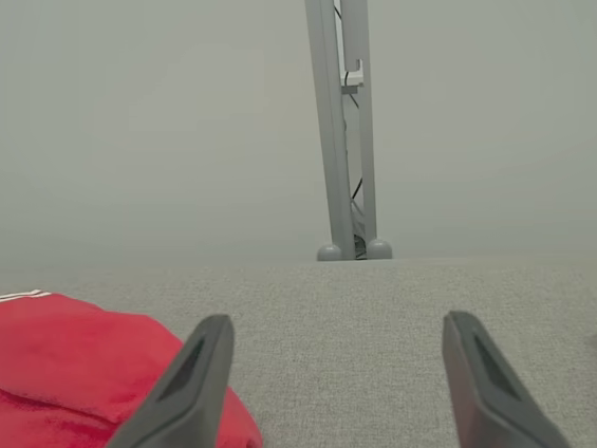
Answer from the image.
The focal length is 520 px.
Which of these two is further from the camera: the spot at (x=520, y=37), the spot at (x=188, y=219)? The spot at (x=188, y=219)
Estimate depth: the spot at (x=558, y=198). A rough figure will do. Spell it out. Seventy-three centimetres
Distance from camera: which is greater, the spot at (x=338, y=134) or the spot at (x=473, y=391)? The spot at (x=338, y=134)
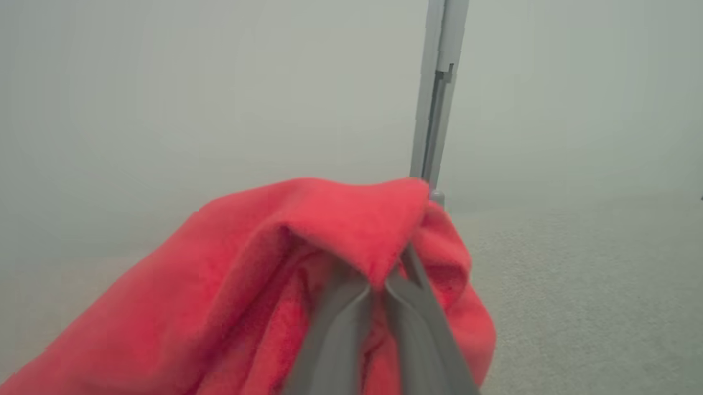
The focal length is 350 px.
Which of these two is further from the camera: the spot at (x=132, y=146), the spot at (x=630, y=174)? The spot at (x=630, y=174)
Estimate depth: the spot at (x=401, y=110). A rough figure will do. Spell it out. Sixty-four centimetres
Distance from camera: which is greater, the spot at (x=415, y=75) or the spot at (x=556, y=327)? The spot at (x=415, y=75)
